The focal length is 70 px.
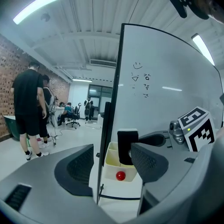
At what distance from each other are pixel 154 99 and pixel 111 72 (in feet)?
9.919

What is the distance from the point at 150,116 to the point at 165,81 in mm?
173

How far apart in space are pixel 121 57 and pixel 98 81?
3708 millimetres

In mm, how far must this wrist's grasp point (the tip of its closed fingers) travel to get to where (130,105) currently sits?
175

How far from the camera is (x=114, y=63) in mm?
2101

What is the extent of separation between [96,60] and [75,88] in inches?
92.89

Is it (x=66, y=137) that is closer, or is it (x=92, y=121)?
(x=66, y=137)

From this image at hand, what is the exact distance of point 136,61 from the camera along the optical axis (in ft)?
0.793

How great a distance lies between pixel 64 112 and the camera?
2.794 metres

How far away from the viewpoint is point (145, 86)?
0.244 meters

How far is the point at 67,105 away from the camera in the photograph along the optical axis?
294.4cm

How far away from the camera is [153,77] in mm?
237

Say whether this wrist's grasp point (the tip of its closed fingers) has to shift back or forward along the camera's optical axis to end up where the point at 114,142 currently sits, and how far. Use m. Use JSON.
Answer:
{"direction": "forward", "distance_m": 0.157}

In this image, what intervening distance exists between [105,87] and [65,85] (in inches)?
100.79

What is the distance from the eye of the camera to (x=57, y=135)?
1751 mm

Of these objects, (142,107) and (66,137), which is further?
(66,137)

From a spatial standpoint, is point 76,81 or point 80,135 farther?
point 76,81

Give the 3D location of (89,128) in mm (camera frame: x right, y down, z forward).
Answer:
(-1048, 801, 3006)

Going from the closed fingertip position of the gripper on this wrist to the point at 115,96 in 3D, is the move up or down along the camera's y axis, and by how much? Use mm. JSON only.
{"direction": "up", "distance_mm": 116}

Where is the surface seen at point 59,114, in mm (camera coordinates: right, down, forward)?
(-2494, 102, 2691)

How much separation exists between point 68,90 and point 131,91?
4.854 meters

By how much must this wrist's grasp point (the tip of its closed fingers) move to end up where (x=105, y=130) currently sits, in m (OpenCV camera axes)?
(-0.038, 0.026, 0.153)

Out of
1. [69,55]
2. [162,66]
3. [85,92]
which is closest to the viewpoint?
[162,66]

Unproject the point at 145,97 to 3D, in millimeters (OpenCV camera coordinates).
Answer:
(134, -59, 247)

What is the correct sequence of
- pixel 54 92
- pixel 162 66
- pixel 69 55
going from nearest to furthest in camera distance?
1. pixel 162 66
2. pixel 69 55
3. pixel 54 92

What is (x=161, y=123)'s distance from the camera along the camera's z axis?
24.1 centimetres

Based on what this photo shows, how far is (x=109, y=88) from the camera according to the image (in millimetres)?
3544
